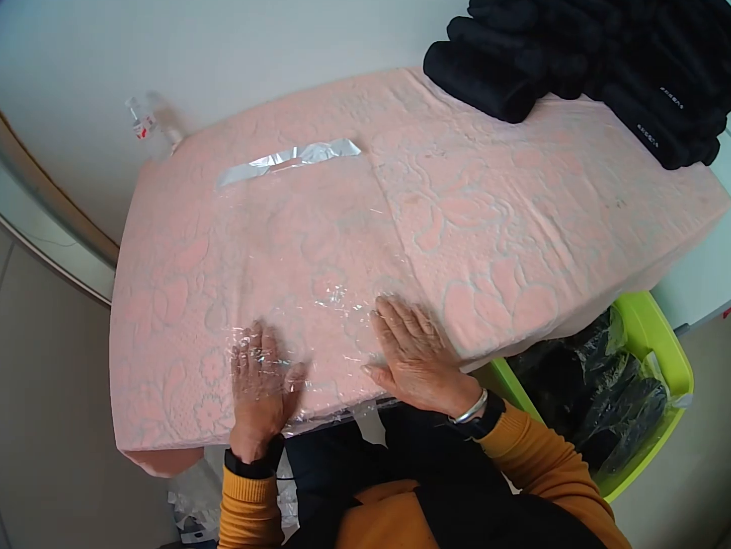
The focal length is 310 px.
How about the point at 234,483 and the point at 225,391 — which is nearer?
the point at 234,483

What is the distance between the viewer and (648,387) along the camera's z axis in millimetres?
519

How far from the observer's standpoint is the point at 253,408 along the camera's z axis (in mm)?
337

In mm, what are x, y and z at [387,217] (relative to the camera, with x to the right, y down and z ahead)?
(36, -92, 494)

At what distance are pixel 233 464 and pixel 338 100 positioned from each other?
0.779 meters

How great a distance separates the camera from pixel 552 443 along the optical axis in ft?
0.930

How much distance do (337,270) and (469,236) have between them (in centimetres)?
21.1

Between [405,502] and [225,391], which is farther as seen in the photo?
[225,391]

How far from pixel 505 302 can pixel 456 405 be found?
16.8cm

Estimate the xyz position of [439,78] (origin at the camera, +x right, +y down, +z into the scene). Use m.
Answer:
(0.176, -0.484, 0.635)

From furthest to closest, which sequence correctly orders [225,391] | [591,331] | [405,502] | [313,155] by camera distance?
1. [591,331]
2. [313,155]
3. [225,391]
4. [405,502]

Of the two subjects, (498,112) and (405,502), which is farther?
(498,112)

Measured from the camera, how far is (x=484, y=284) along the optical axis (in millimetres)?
422

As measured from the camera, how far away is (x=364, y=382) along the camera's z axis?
0.378 meters

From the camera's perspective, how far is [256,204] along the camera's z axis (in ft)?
1.688

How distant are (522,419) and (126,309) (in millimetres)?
690

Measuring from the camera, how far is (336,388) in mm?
379

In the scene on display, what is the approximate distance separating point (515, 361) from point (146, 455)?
0.796 metres

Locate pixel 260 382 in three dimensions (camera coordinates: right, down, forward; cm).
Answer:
(-13.5, 13.6, 36.0)

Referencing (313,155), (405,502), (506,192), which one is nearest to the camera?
(405,502)

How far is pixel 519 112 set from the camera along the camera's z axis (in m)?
0.562

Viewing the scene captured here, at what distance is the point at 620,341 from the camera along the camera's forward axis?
63.4cm

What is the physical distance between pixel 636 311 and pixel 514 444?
80.3 centimetres
